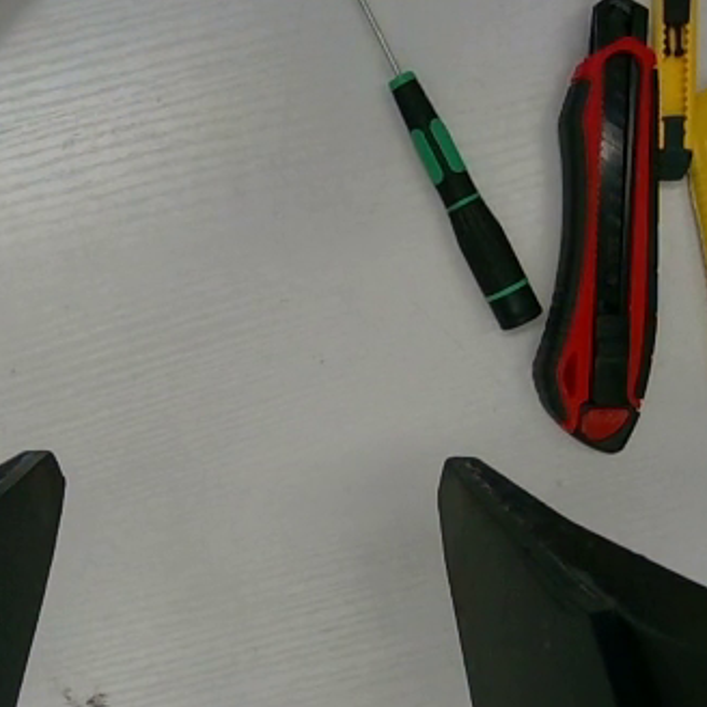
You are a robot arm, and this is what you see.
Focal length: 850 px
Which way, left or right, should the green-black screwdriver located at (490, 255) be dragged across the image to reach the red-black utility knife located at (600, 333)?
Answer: right
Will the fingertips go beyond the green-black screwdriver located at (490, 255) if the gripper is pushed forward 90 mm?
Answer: No.
